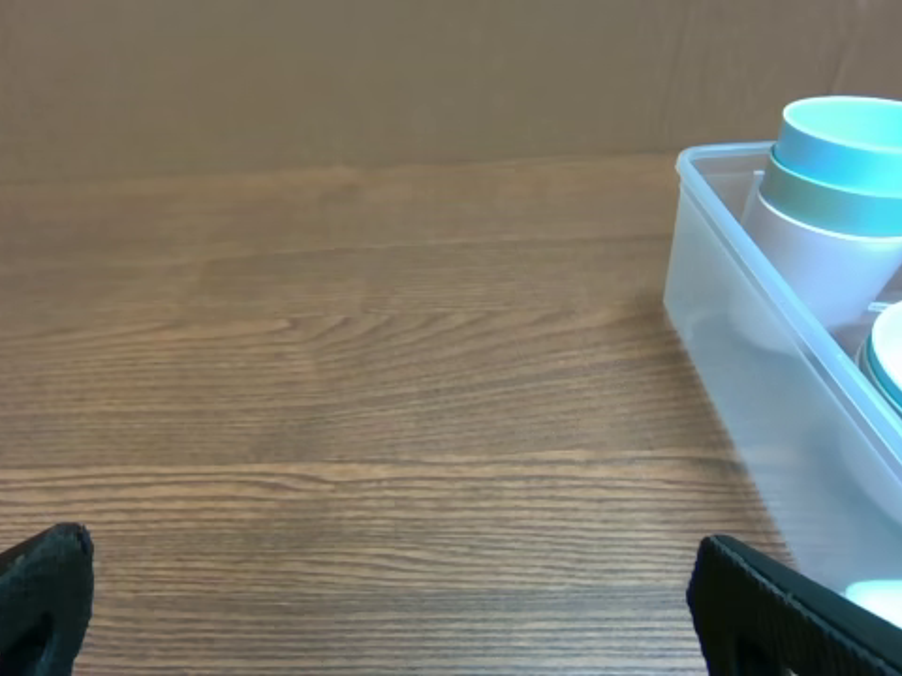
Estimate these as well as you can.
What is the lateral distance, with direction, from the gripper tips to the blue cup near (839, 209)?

0.202 metres to the right

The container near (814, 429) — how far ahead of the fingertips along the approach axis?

~0.120 metres

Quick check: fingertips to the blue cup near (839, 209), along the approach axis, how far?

~0.204 metres

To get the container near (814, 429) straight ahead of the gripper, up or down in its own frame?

down

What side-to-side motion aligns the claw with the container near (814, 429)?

0.158 metres to the right

